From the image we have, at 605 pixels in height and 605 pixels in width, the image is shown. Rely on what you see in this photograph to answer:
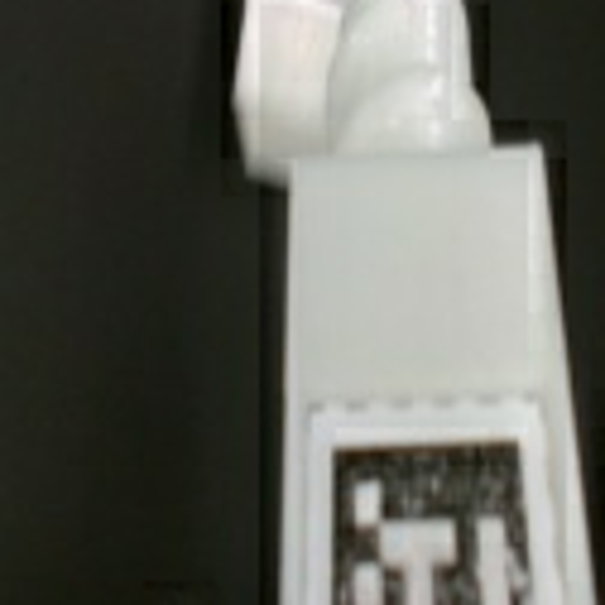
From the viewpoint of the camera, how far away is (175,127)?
21.7 centimetres

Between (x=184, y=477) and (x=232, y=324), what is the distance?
0.026 m

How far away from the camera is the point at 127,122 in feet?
0.713

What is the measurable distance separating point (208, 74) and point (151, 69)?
0.016 m

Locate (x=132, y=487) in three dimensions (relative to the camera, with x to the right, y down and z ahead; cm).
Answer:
(-4.4, 2.7, 20.3)

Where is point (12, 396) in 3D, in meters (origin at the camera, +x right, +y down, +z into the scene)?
(-0.075, 0.014, 0.208)

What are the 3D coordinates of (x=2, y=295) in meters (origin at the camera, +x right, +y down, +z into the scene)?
(-0.079, -0.001, 0.212)

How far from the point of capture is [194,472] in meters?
0.202

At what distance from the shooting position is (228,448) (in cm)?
20.3

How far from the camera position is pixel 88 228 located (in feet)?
0.700

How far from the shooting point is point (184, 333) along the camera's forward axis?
0.208 m

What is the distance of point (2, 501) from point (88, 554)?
0.077 feet

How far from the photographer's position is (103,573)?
0.657 ft

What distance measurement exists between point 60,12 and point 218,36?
44 millimetres

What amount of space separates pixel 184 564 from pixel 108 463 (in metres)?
0.025

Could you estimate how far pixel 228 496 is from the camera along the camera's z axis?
200 millimetres

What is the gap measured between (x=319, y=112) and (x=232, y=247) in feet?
0.126

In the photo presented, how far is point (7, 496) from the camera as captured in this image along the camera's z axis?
204mm
